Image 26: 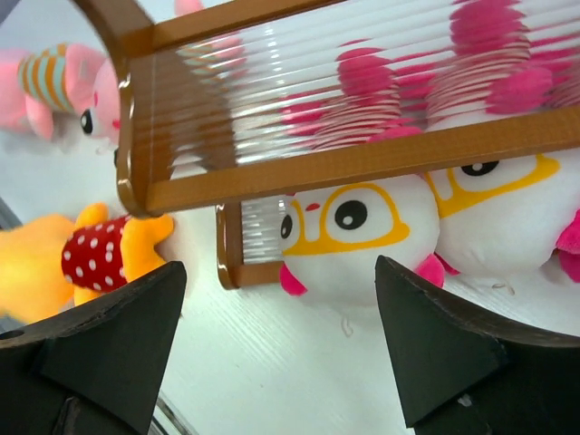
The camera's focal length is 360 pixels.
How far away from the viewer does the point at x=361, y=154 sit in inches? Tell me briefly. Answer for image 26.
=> About 7.7 in from the camera.
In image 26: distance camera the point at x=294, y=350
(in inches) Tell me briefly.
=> Depth: 13.3 in.
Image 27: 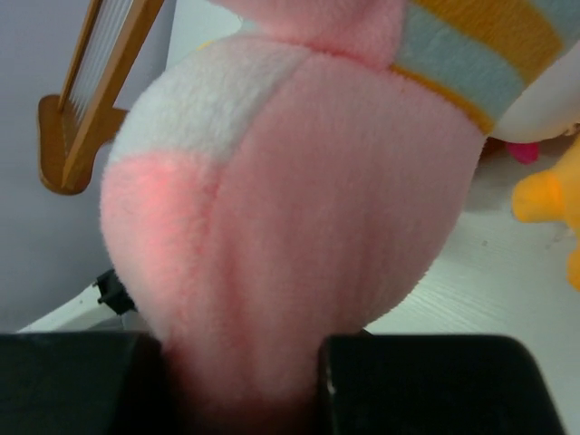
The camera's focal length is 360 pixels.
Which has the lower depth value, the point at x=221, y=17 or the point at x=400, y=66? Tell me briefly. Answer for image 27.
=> The point at x=400, y=66 is closest.
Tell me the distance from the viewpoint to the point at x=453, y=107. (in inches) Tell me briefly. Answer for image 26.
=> Its depth is about 9.9 in.
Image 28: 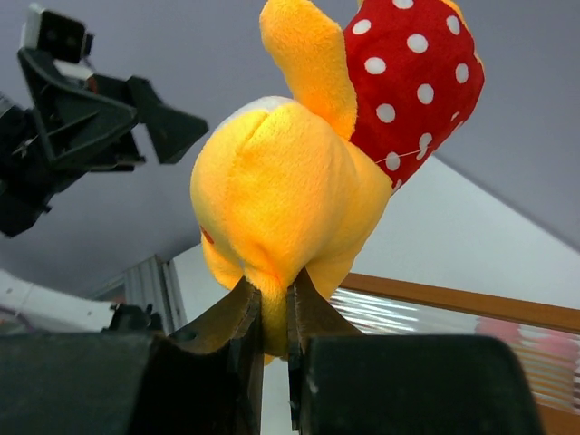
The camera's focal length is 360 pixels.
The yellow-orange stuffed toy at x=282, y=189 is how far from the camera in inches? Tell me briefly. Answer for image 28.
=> About 4.4 in from the camera.
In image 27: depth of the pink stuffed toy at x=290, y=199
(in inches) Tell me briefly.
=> Looks like 2.7 in.
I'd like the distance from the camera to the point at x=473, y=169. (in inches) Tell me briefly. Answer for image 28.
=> 31.3 in, roughly.
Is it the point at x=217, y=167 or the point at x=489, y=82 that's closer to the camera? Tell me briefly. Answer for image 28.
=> The point at x=217, y=167 sits closer.
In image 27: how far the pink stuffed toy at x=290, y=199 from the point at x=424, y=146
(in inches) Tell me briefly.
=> Looks like 1.3 in.
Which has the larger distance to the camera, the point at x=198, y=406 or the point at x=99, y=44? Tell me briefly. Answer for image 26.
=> That would be the point at x=99, y=44.
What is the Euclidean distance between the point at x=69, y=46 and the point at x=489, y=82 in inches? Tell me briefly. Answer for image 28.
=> Close to 25.3 in.
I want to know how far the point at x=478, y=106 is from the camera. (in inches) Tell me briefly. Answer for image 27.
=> It's 3.2 in away.
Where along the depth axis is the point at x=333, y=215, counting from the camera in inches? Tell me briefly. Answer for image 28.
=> About 4.7 in.
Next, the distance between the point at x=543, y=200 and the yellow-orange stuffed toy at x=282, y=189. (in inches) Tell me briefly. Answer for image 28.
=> Somewhere around 28.0 in.
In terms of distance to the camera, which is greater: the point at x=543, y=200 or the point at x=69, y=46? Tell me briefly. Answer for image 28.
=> That would be the point at x=543, y=200.
